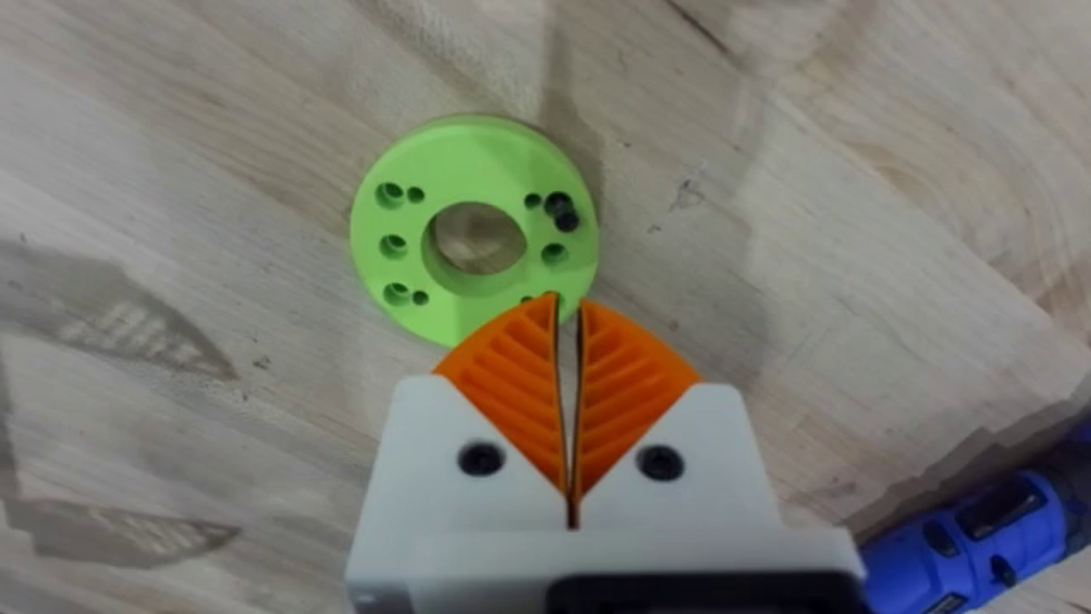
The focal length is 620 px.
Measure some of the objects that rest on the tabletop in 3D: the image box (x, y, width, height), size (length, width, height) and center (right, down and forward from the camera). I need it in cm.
green round plastic flange: [351, 116, 247, 230], [8.6, 7.8, 2.0], [-2.6, -3.0, 22.7] cm

